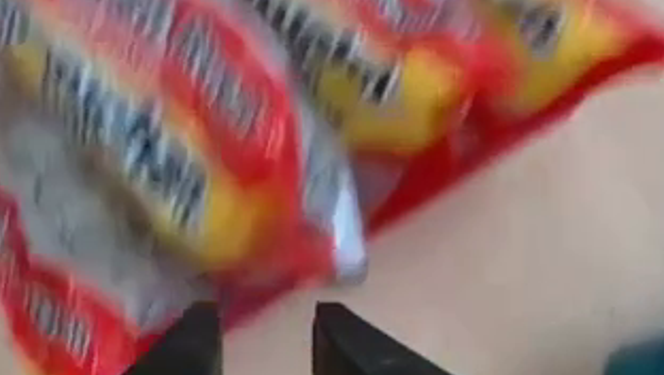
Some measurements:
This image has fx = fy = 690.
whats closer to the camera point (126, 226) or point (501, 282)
point (126, 226)
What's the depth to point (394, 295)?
273 millimeters
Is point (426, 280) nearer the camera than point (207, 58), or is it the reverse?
point (207, 58)
